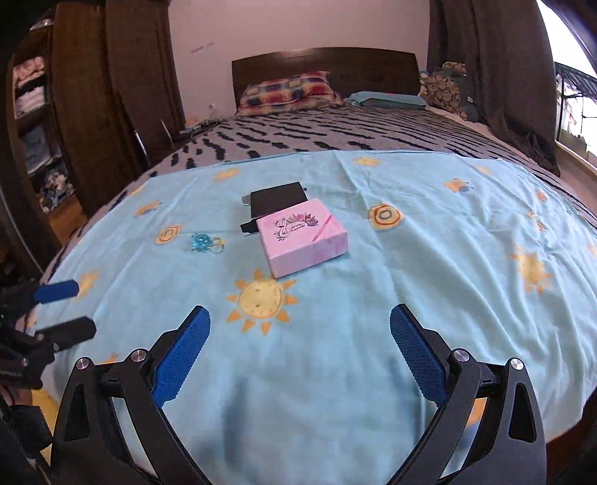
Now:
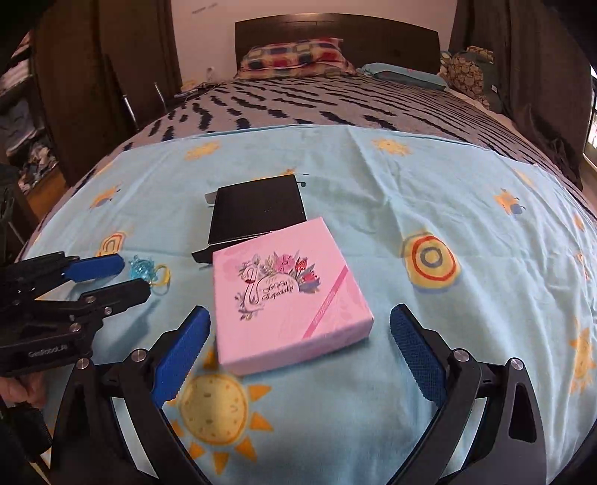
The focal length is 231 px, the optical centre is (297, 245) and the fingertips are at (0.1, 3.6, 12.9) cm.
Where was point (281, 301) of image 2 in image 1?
[299, 230]
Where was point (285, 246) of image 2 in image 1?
[298, 211]
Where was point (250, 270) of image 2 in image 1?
[280, 222]
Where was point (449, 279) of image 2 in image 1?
[396, 223]
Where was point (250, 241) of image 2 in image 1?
[278, 212]
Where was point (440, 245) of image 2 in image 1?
[390, 208]
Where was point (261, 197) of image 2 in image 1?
[280, 194]
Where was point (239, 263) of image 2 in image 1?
[274, 221]
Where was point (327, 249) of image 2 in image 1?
[320, 209]
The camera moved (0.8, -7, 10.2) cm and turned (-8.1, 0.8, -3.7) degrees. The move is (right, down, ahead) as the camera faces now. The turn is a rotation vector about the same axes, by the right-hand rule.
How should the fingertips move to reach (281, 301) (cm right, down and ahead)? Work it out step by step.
Match in image 1: (299, 230)
Lens distortion: small
Corrected for the turn = (299, 230) rotated by (8.1, -0.8, 3.7) degrees = (298, 197)
Shift in y = 197 - 301 = -104 px
Pixels from centre = 197 - 245 = -48 px
Depth = (focal length · move down - pixels from centre · move ahead) / shift = (231 · (-7) - (-48) · 10.2) / (-104) = (-1617 - (-489.6)) / (-104) = -1127.4 / (-104) = 10.8 cm
Right of the camera = (x - centre x) · depth / focal length = (281 - 297) · 10.8 / 231 = -0.7 cm
Down from the camera = (y - centre y) · depth / focal length = (301 - 245) · 10.8 / 231 = 2.6 cm
Offset = (right, down, depth) - fingertips = (-0.7, 2.6, 10.8) - (0.1, 3.6, 12.9) = (-0.8, -1.0, -2.1) cm
Between the fingers? maybe
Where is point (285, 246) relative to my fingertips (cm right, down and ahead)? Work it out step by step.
Match in image 1: (298, 211)
Lens distortion: small
Corrected for the turn = (298, 211) rotated by (8.1, -0.8, 3.7) degrees = (298, 177)
Shift in y = 177 - 246 = -69 px
Pixels from centre = 177 - 245 = -68 px
Depth = (focal length · move down - pixels from centre · move ahead) / shift = (231 · (-7) - (-68) · 10.2) / (-69) = (-1617 - (-693.6)) / (-69) = -923.4 / (-69) = 13.4 cm
Right of the camera = (x - centre x) · depth / focal length = (285 - 297) · 13.4 / 231 = -0.7 cm
Down from the camera = (y - centre y) · depth / focal length = (246 - 245) · 13.4 / 231 = 0.1 cm
Offset = (right, down, depth) - fingertips = (-0.7, 0.1, 13.4) - (0.1, 3.6, 12.9) = (-0.8, -3.5, 0.5) cm
Between the fingers? no
